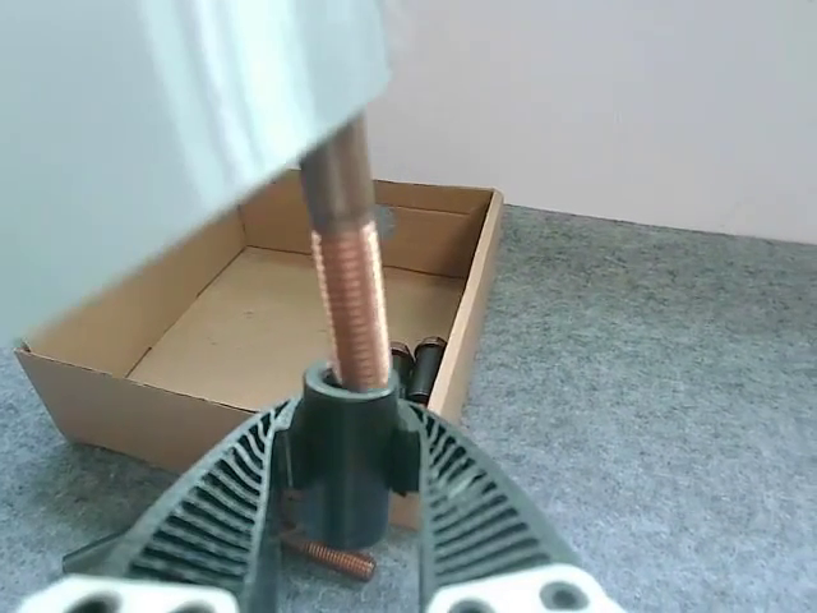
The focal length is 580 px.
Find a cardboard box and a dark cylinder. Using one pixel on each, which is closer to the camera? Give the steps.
Cardboard box: at (208, 337), depth ~ 35.0 cm
Dark cylinder: at (341, 431), depth ~ 10.0 cm
Comparison: 10.0 < 35.0
Closer to the camera: dark cylinder
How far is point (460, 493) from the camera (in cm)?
8.7
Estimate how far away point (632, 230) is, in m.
0.418
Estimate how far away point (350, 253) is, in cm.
8.8
